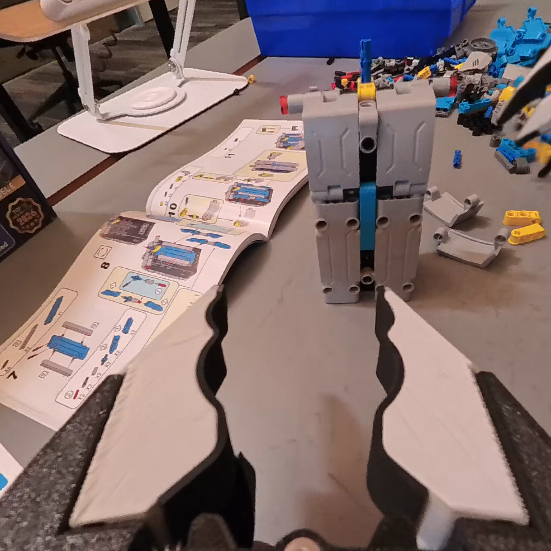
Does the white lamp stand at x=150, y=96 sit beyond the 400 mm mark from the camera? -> yep
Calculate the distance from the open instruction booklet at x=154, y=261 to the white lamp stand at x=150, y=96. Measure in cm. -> roughly 35.5 cm
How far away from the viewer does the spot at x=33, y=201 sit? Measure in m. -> roughly 0.353 m
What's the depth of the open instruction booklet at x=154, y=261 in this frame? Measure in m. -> roughly 0.273 m
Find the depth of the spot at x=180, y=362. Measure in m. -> roughly 0.094 m
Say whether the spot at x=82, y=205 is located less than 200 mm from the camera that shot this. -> nope
